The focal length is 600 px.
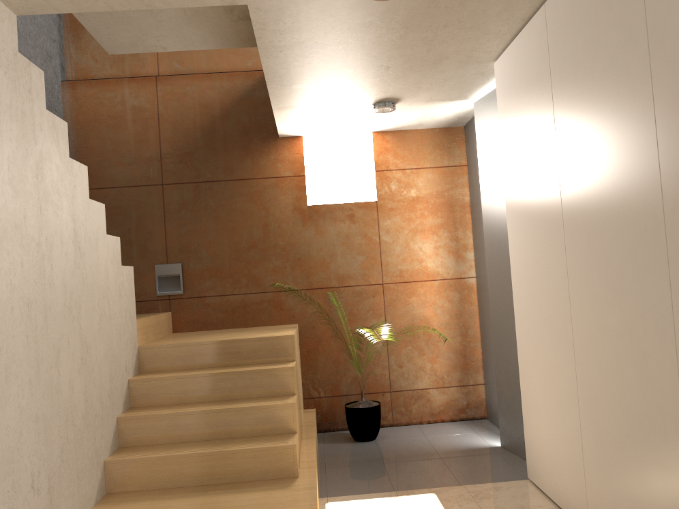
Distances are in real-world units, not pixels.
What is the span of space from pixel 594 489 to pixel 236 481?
6.00 feet

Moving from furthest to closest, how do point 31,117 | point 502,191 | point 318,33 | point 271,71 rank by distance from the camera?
point 502,191 > point 271,71 > point 318,33 > point 31,117

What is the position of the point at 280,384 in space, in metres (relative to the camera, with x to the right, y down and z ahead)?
(-0.38, 0.83, 3.85)

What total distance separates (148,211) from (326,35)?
266 centimetres

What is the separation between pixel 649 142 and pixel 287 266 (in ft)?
11.3

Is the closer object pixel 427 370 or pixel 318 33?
pixel 318 33

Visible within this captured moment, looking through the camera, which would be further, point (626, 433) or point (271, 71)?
point (271, 71)

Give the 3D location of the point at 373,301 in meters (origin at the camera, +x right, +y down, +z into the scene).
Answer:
(0.29, 0.40, 5.15)

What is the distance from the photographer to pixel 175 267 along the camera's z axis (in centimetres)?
507

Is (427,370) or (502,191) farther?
(427,370)

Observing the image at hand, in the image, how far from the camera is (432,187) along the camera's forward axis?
205 inches

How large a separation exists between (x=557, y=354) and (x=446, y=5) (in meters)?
1.76

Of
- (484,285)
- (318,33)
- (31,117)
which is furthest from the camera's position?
(484,285)

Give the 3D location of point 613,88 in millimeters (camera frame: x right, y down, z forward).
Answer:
(1031, -622, 2268)

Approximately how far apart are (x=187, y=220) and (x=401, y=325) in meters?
2.02

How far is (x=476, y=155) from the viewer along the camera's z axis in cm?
493

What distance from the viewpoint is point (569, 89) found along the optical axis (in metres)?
2.64

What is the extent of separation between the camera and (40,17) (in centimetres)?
479

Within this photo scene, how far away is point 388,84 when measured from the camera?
3939 mm

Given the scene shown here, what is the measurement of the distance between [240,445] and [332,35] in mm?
2278

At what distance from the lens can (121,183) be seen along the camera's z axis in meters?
5.10

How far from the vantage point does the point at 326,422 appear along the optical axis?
16.7ft

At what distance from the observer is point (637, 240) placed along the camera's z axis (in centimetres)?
217
